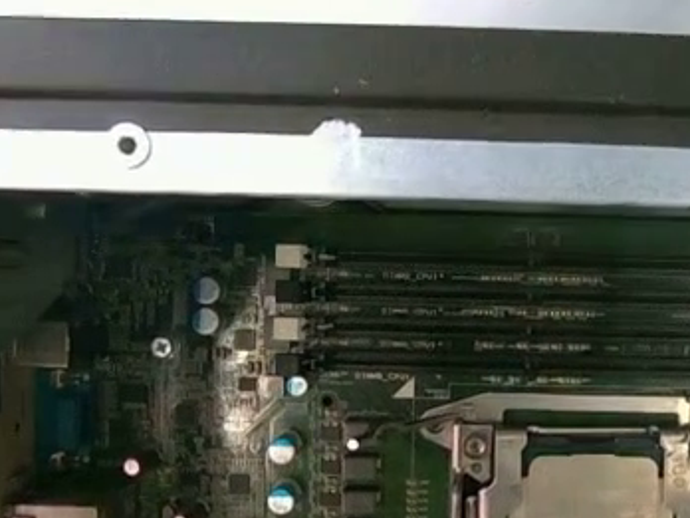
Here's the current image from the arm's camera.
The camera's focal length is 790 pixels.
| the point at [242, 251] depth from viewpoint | 24.6 centimetres. |
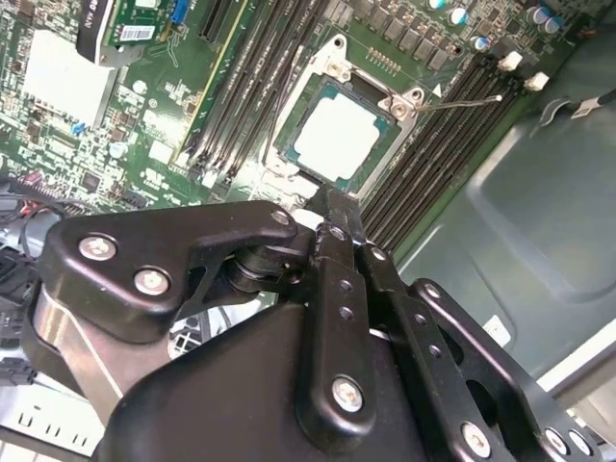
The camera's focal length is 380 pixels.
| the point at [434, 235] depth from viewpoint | 26.7 centimetres. |
